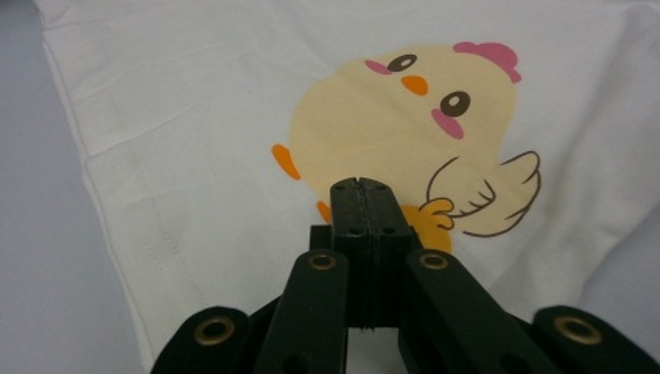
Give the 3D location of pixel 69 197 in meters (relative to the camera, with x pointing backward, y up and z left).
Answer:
(-0.125, -0.004, 0.097)

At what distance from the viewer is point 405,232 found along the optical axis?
0.245ft

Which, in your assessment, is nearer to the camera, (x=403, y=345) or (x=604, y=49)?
(x=403, y=345)

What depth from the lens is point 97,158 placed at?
13.3cm

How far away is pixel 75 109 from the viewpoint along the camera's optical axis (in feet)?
0.487

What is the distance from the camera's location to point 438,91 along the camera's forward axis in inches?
5.34

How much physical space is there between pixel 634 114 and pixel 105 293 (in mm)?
179

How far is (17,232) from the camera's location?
0.118m

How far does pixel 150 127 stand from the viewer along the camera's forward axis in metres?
0.140

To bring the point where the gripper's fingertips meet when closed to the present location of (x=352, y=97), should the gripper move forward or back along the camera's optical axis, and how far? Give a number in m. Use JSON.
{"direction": "forward", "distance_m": 0.027}

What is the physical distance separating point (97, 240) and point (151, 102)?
65 millimetres

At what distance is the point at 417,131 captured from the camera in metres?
0.126

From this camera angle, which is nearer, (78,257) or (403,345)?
(403,345)

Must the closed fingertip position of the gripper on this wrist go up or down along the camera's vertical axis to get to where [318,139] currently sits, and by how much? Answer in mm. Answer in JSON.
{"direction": "up", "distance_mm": 24}

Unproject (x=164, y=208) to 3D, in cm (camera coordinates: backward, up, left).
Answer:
(-11.9, -0.8, 5.8)

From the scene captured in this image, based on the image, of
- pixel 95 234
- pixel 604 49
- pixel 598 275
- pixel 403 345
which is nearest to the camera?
pixel 403 345

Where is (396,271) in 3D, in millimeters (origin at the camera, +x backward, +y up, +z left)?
(-75, -19, -15)

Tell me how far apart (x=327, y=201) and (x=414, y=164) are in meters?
0.034

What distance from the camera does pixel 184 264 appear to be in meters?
0.107

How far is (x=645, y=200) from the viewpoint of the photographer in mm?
91

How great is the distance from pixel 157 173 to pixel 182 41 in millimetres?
81

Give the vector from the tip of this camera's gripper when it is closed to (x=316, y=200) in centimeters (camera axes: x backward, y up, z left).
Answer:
(-0.3, 0.2, 1.3)

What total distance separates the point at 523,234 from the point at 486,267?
0.053 ft

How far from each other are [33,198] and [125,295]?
0.060 metres

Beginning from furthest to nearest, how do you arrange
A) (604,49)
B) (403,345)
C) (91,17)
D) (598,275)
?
1. (91,17)
2. (604,49)
3. (598,275)
4. (403,345)

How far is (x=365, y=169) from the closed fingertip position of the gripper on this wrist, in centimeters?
1.5

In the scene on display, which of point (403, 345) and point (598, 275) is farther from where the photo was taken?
point (598, 275)
